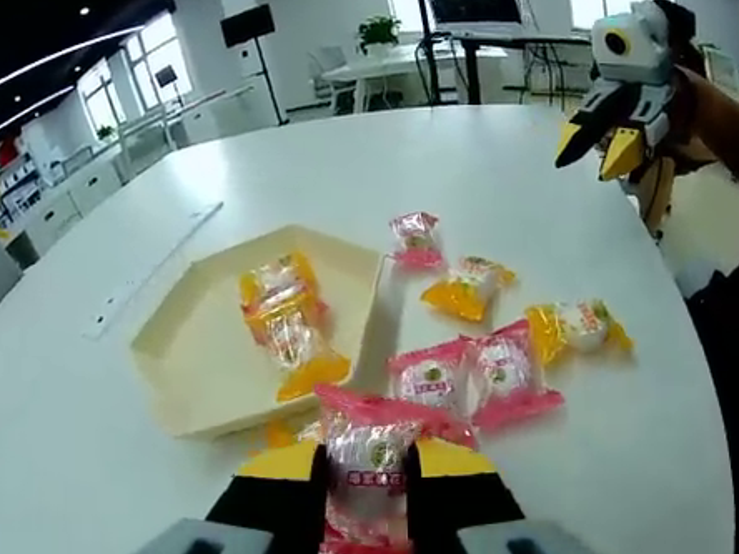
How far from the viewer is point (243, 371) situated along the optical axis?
234 millimetres

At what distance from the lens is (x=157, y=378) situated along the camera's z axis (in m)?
0.222

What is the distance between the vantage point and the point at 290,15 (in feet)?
12.457

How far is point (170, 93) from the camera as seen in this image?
433.2cm

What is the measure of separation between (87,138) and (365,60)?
547.3cm

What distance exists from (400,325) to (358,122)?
60.7cm

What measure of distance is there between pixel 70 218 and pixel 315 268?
2246 mm

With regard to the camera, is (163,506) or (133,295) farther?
(133,295)

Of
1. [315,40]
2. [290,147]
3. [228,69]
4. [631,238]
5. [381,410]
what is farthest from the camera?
[315,40]

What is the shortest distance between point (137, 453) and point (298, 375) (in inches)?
5.76

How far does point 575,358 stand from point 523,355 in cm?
4.3

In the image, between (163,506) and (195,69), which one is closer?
(163,506)

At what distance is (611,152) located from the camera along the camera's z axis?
0.207 m

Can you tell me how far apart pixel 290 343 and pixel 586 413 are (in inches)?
7.44

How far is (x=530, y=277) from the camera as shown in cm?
26.2

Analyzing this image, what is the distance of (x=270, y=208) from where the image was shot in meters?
0.456

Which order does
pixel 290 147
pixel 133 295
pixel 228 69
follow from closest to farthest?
pixel 133 295 → pixel 290 147 → pixel 228 69

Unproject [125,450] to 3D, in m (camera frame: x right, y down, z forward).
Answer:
(-0.185, 0.133, 0.195)

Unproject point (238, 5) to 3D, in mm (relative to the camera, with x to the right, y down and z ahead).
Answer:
(-1579, -3286, 3091)

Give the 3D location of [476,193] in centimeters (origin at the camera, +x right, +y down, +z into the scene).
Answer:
(12.3, -9.4, 37.9)

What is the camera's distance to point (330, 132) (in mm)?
707

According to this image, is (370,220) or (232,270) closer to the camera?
(232,270)

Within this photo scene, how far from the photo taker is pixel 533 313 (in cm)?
21.9
